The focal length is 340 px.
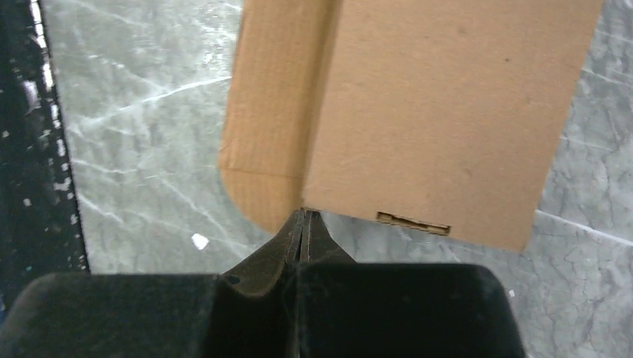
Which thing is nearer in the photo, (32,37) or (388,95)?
(388,95)

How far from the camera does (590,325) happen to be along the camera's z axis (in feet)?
0.62

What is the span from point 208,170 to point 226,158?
0.03 meters

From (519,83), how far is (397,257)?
0.11m

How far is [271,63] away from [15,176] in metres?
0.17

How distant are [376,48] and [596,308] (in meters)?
0.19

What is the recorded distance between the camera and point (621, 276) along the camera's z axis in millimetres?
182

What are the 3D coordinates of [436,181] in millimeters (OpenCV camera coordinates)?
(46, 1, 130)

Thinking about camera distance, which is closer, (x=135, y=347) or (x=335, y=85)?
(x=135, y=347)

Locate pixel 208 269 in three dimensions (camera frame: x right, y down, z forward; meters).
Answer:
(-0.064, 0.054, 0.200)

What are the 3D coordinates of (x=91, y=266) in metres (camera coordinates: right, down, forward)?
(-0.138, 0.054, 0.206)

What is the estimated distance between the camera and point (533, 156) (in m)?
0.13

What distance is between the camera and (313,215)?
5.37 inches

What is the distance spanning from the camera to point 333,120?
0.13 m

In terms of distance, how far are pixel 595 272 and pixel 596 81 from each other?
103 millimetres

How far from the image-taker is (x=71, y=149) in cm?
19.5

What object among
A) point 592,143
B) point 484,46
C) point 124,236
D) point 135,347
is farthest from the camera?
point 124,236

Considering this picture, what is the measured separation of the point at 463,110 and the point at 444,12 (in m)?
0.04

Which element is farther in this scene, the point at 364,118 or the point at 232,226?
the point at 232,226

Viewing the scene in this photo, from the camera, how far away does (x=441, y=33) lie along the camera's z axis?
0.12m

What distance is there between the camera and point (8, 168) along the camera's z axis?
0.20m

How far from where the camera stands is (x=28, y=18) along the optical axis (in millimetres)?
184

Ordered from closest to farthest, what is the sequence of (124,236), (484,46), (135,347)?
(135,347), (484,46), (124,236)
